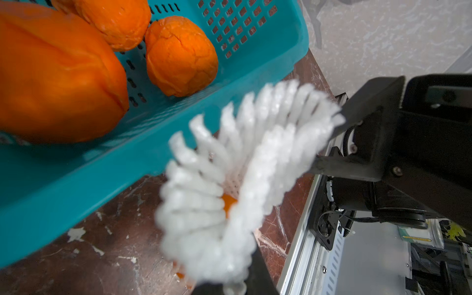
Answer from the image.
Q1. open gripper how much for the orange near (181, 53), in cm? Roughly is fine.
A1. Around 6 cm across.

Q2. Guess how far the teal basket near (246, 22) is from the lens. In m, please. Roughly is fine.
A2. I'd estimate 0.19 m.

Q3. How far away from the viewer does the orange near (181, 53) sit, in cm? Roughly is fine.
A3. About 13 cm from the camera.

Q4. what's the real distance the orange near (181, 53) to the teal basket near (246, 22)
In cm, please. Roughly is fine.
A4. Estimated: 10 cm.

